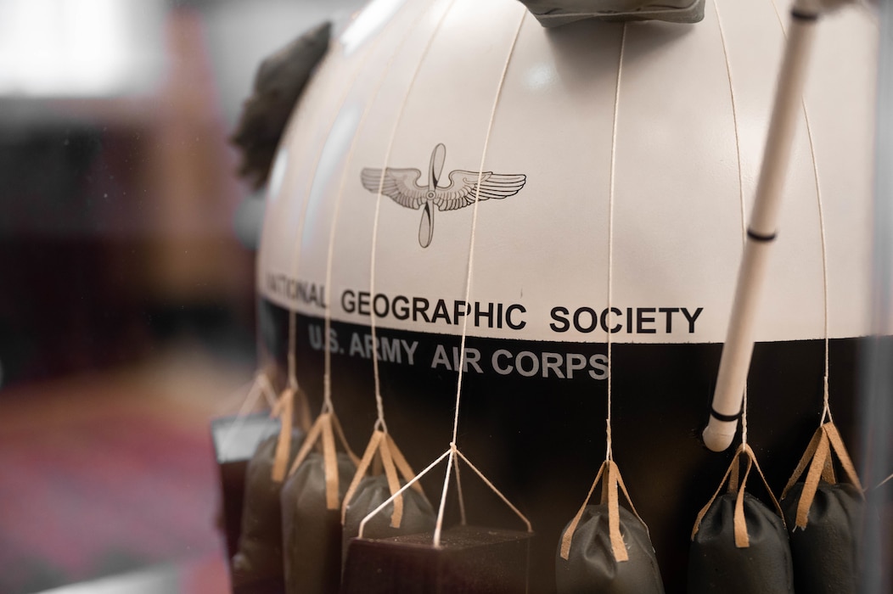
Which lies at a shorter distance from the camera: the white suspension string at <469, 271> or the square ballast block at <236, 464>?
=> The white suspension string.
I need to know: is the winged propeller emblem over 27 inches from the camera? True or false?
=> False.
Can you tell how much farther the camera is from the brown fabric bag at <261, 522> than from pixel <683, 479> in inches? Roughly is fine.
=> 3 inches.
